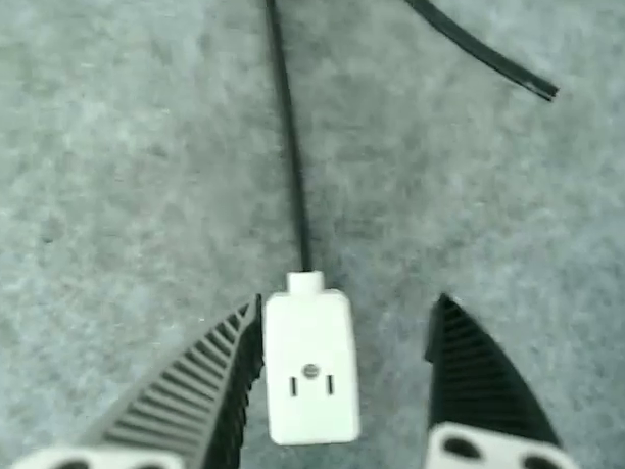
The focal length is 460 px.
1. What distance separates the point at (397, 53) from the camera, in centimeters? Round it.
14 centimeters
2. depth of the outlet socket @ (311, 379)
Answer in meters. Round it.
0.12 meters
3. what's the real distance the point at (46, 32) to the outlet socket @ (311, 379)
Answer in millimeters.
128 millimeters
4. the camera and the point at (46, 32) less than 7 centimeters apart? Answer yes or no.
no
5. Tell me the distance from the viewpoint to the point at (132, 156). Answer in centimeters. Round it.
14 centimeters
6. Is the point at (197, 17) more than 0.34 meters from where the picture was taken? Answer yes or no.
no
